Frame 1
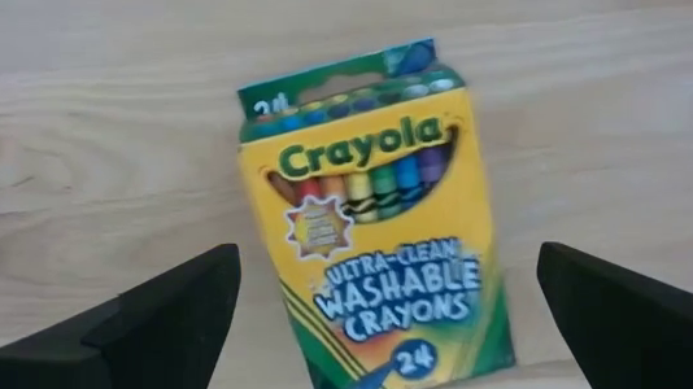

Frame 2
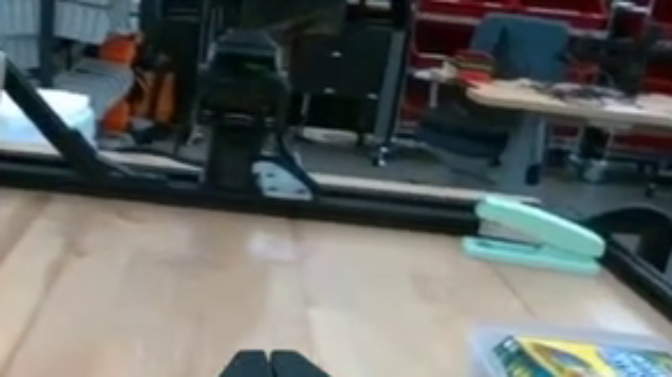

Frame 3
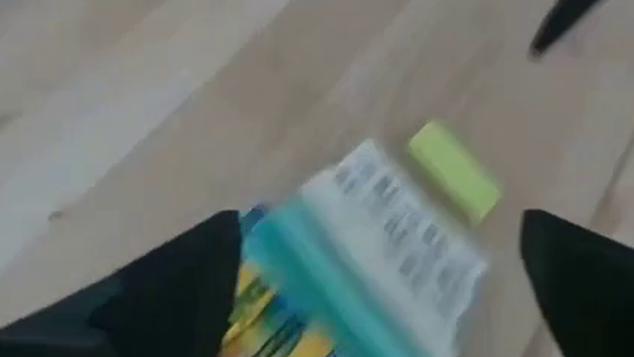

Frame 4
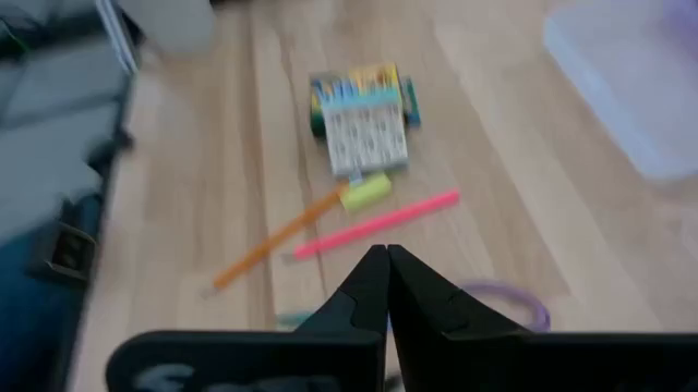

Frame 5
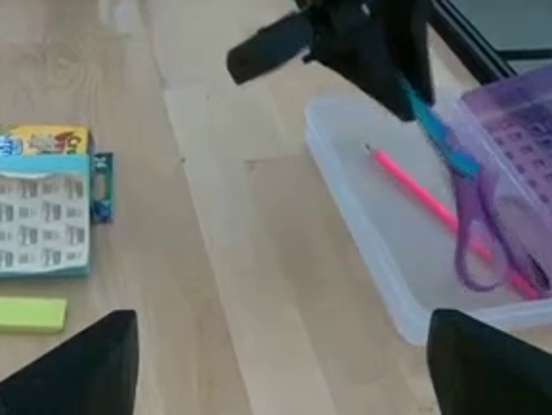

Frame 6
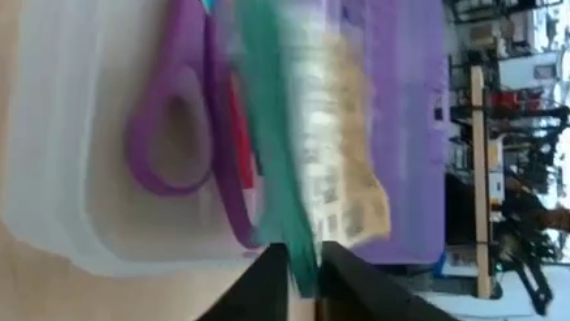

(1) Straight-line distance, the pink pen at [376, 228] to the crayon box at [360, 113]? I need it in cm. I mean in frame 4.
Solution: 11.3
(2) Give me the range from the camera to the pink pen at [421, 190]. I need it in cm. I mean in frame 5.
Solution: 46.8
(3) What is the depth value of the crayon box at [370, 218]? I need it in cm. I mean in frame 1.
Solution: 13.5
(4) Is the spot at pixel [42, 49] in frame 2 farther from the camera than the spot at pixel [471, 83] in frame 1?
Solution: Yes
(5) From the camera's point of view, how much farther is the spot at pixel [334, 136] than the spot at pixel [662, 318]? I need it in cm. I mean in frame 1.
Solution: 6.0
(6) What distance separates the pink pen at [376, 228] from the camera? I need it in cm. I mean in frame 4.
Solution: 32.2
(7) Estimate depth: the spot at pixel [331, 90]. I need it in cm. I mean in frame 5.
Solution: 55.8
